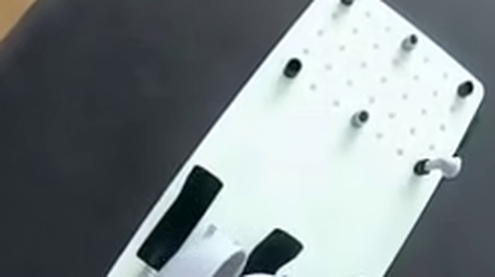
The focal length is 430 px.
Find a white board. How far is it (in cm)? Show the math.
Position in the image: (316, 176)
Edge pixels: (215, 124), (393, 258)
Apparent span = √((393 - 215)² + (258 - 124)²) = 223 px
Real span ≈ 15.7 cm
Depth = focal length × real span / apparent span = 430 × 15.7 / 223 = 30.3 cm
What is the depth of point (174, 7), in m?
0.295
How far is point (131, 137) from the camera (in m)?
0.279
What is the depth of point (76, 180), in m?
0.267
